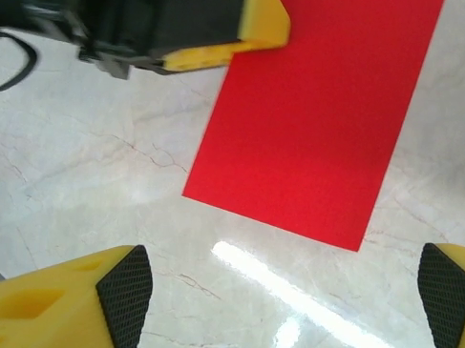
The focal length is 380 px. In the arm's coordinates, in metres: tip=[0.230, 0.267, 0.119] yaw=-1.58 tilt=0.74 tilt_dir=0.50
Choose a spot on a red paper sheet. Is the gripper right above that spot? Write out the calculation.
Red paper sheet: at (298, 144)
Where the gripper would land: (372, 222)
Error right in the image ≈ -0.029 m
Error up in the image ≈ 0.040 m
Image right, in the arm's axes = (cos(yaw), sin(yaw)) = (cos(-1.58), sin(-1.58)) = (-0.009, -1.000)
Image up, in the arm's axes = (-sin(yaw), cos(yaw)) = (1.000, -0.009)
Move = error right * image right + error up * image up = -0.029 * (-0.009, -1.000) + 0.040 * (1.000, -0.009) = (0.040, 0.029) m
Target = tip + move = (0.230, 0.267) + (0.040, 0.029) = (0.270, 0.296) m
Length of the move = sqrt(0.040^2 + 0.029^2) = 0.049 m
Lined up (within 0.02 m)? 0.049 >= 0.02, so no
